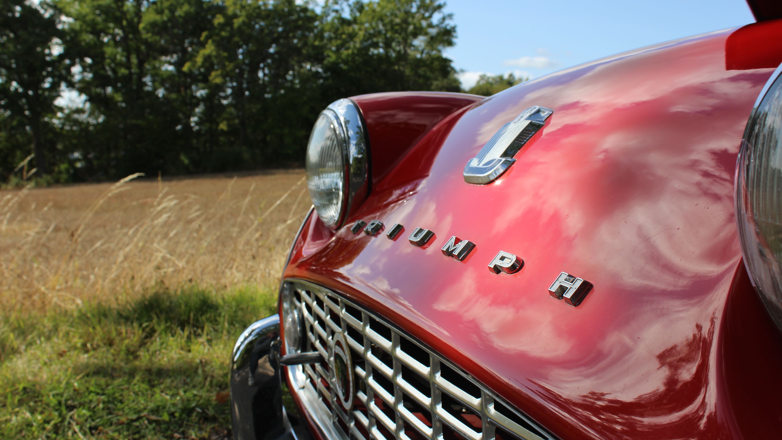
wondering how long the headlight lens at (337, 162) is
Use a full sentence.
The estimated length of the headlight lens at (337, 162) is 7.2 in.
I'm curious how long the chrome trim at (352, 154) is. Use a full sentence.
At its longest, the chrome trim at (352, 154) measures roughly 6.8 in.
Okay, and how long is the grille badge at (343, 372)? Use a full sentence.
The span of the grille badge at (343, 372) along its longest direction is 3.7 in.
Give me the range from the camera to the grille badge at (343, 372). Use a full sentence.
The camera sees the grille badge at (343, 372) at a depth of 28.8 in.
How far into the scene is the headlight lens at (337, 162), counting from the camera? Use a full sentence.
The distance from the camera to the headlight lens at (337, 162) comes out to 33.1 in.
